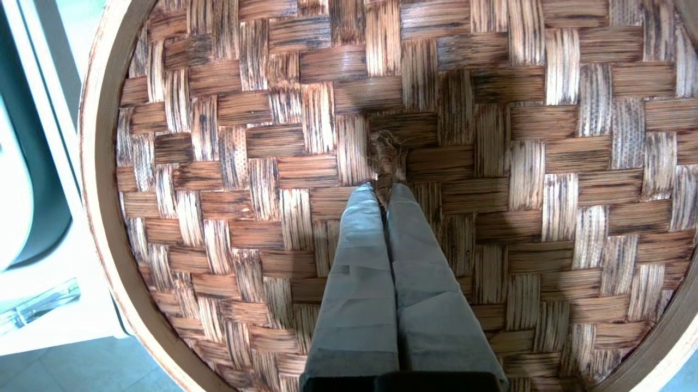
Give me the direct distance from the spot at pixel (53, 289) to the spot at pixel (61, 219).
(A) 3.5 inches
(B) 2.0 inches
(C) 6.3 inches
A
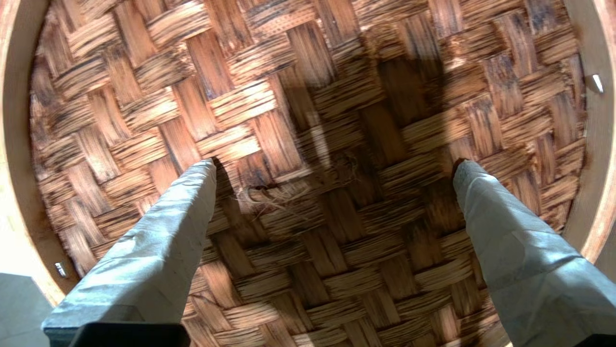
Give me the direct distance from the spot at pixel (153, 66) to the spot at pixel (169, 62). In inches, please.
0.3 inches.
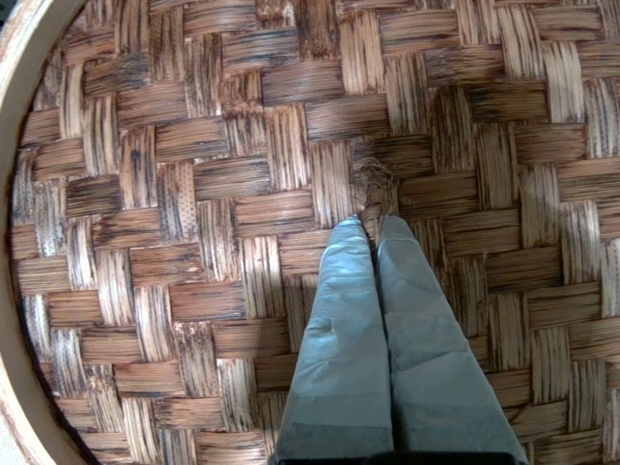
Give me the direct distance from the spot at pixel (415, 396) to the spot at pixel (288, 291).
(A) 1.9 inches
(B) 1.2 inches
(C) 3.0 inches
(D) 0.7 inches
C
